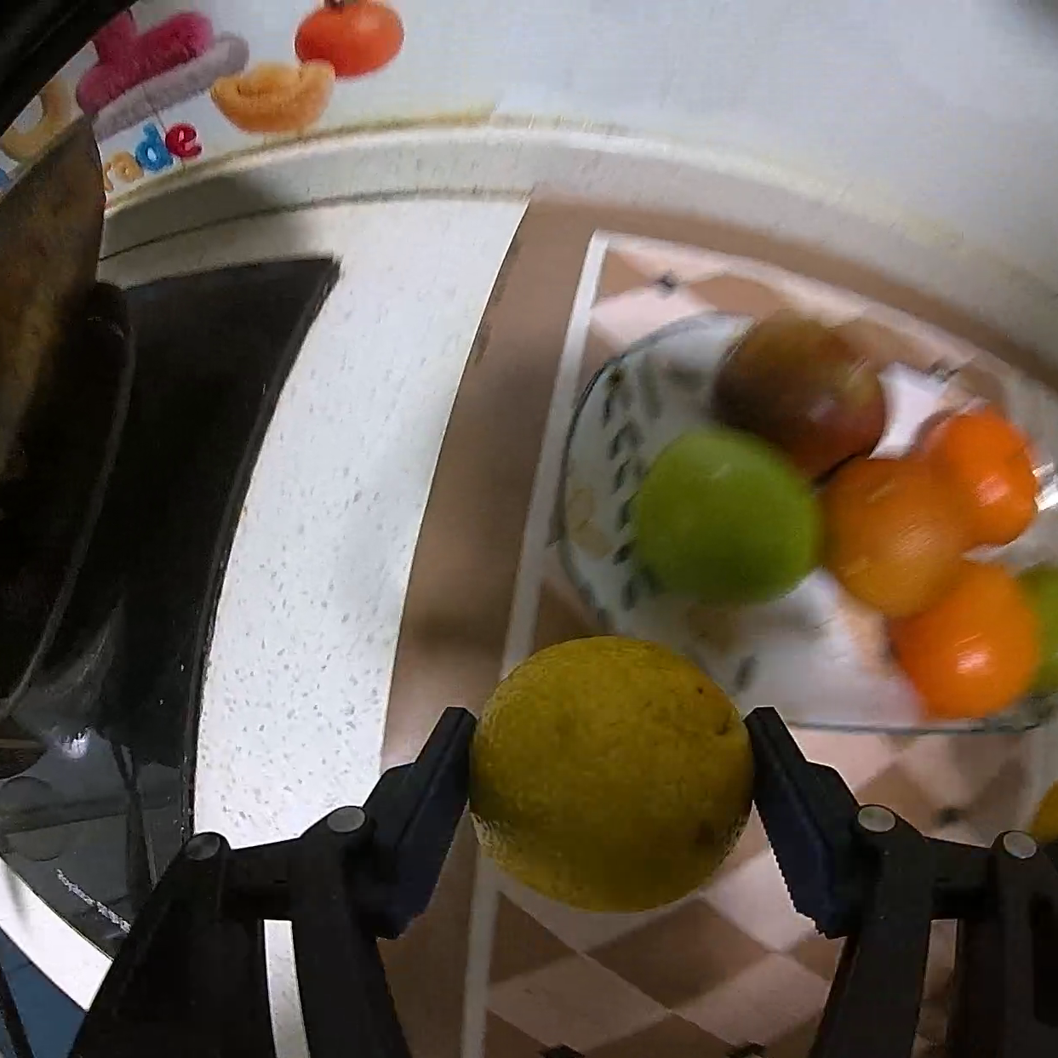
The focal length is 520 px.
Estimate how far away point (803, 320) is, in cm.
15.6
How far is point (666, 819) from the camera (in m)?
0.083
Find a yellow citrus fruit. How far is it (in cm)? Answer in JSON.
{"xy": [610, 758], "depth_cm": 8.5}
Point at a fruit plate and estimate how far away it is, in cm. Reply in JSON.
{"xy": [809, 654], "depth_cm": 18.6}
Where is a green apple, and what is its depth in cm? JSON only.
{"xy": [723, 517], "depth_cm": 14.2}
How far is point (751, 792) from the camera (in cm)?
9.6
